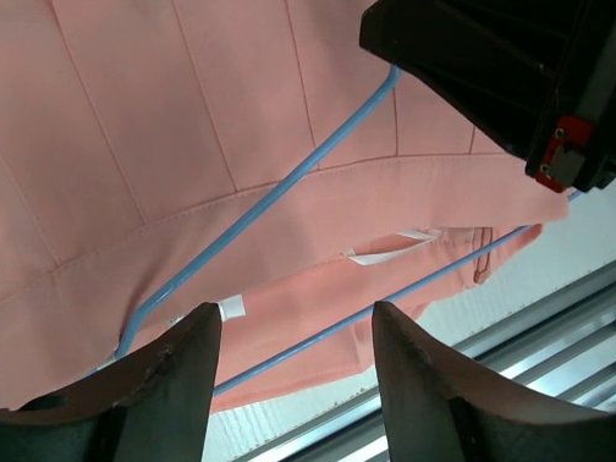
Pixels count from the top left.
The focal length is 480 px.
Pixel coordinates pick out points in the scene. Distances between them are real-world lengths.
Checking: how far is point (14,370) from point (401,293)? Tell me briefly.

About 8 inches.

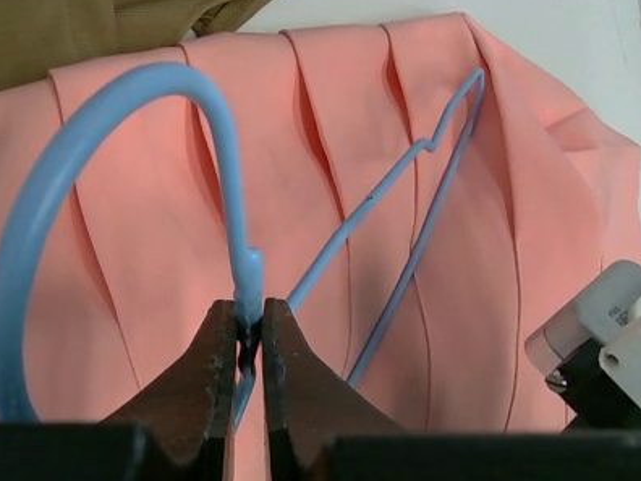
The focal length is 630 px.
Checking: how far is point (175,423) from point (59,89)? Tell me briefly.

About 6 inches.

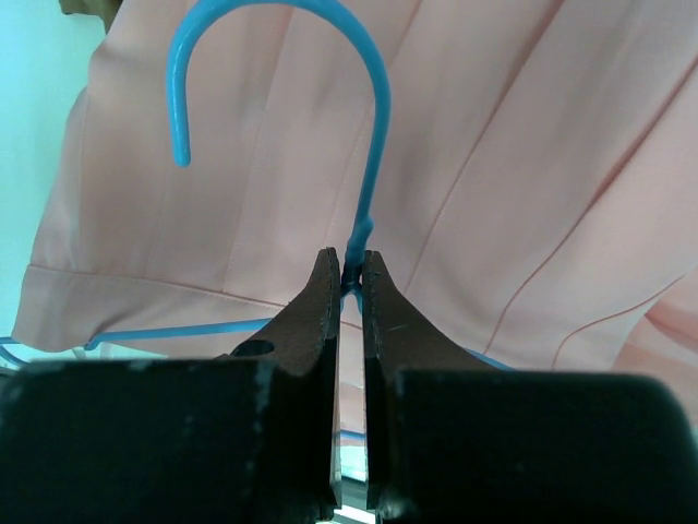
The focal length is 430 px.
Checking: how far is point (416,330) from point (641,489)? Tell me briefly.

About 2 inches.

